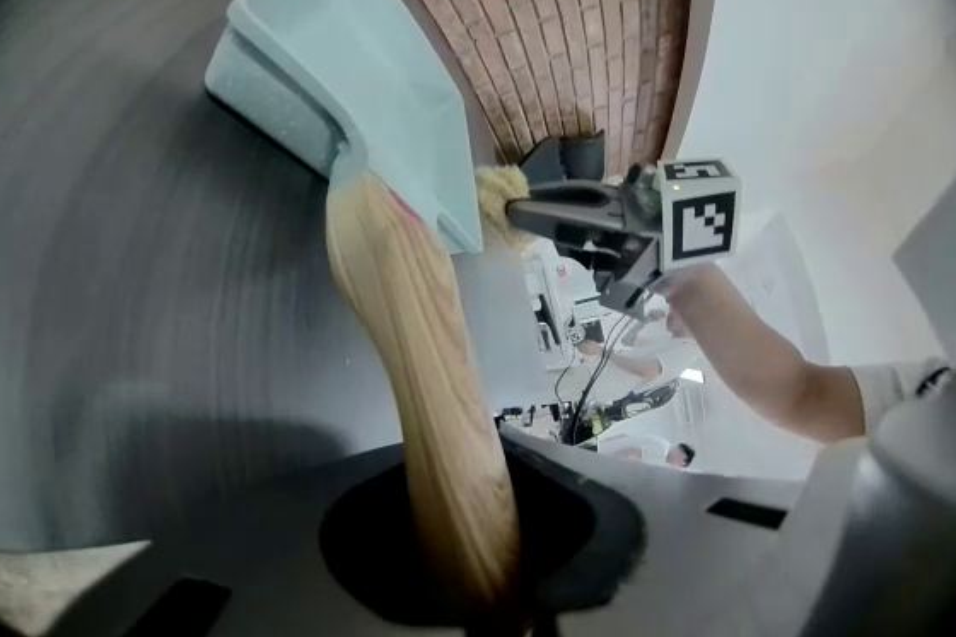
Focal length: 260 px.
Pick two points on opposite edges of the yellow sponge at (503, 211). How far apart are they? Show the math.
True span ≈ 6.9 cm
Opposite edges: (501, 168), (505, 243)
Span in pixels = √((505 - 501)² + (243 - 168)²) = 75 px
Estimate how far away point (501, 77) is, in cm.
59.4
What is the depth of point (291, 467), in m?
0.068
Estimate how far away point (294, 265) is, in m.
0.075
